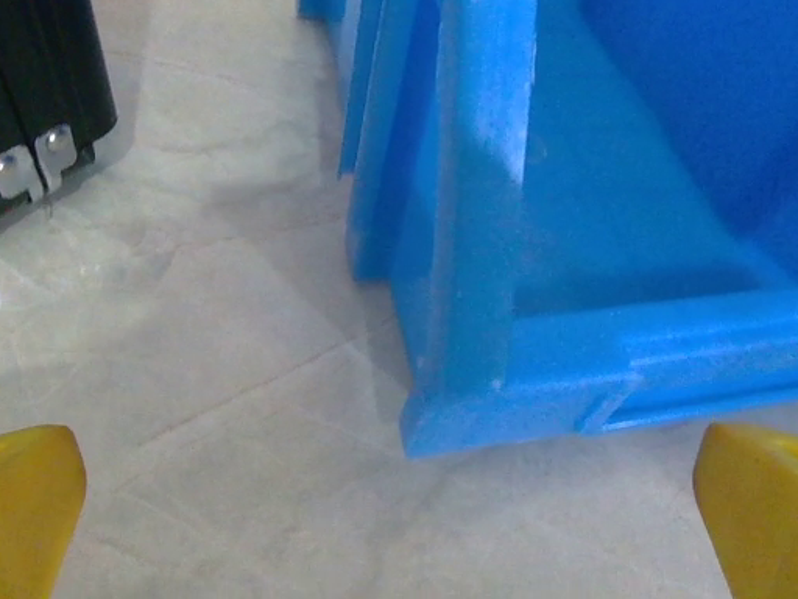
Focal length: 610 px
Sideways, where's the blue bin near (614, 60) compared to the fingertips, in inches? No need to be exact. For the blue bin near (614, 60): 4 in right.
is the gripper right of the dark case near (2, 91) Yep.
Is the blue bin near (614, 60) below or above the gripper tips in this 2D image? The blue bin near (614, 60) appears above the gripper tips in the 2D image.
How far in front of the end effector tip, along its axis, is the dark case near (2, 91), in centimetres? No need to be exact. 7 cm or so.
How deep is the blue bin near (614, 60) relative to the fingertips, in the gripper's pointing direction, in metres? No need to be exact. Around 0.21 m to go.
